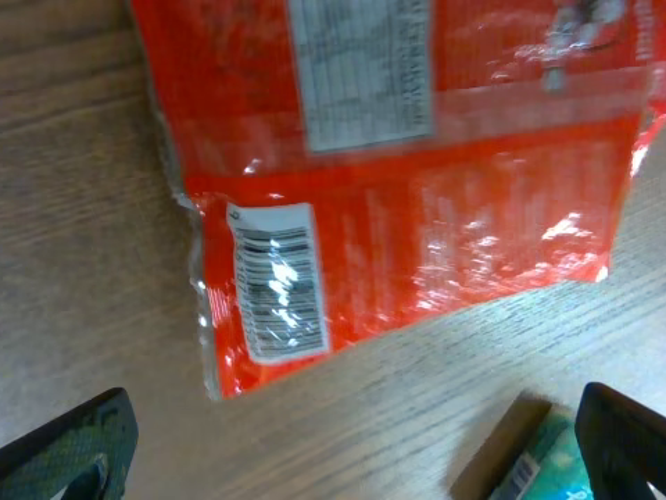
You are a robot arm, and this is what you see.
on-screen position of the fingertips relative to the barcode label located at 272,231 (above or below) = Below.
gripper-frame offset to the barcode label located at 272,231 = Left: 1.9 cm / up: 3.2 cm / forward: 2.2 cm.
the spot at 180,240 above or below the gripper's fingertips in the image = Above.
